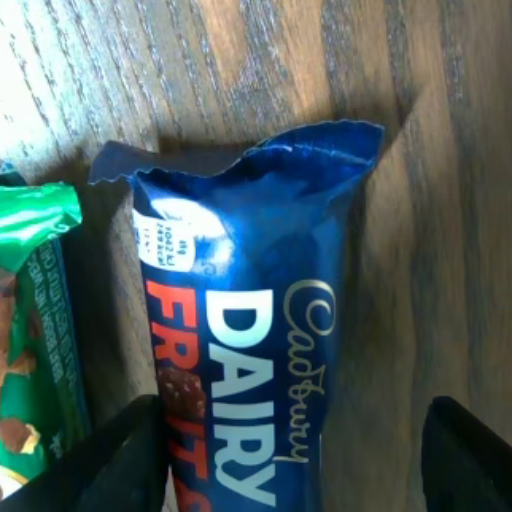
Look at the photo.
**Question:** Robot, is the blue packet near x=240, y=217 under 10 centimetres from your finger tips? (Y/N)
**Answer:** Y

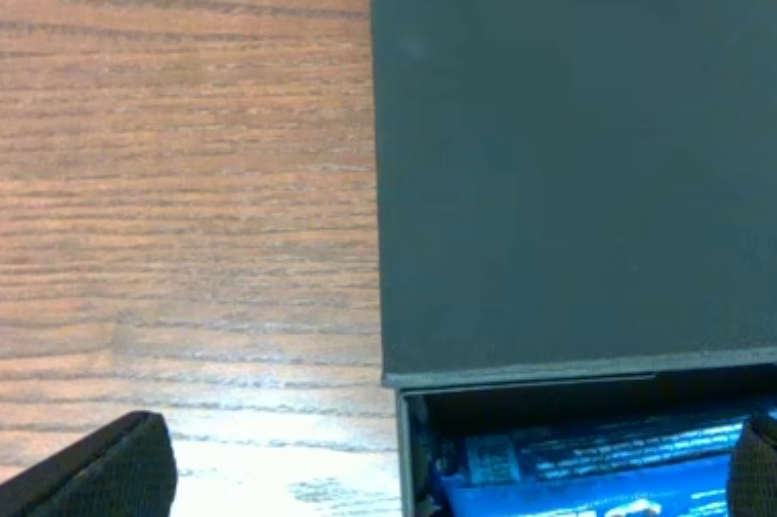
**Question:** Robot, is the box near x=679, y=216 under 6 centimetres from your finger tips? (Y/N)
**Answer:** N

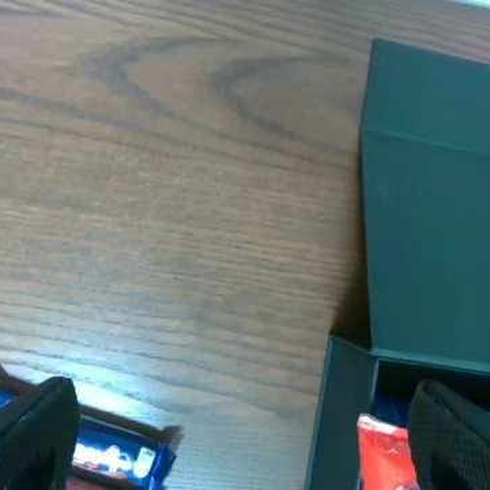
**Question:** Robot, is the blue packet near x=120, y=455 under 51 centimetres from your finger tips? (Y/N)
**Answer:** Y

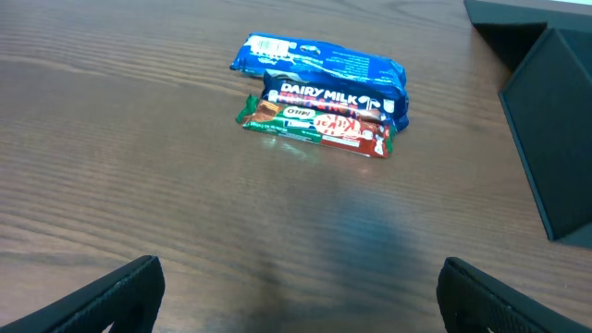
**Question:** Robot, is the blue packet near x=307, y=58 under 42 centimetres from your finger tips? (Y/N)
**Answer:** Y

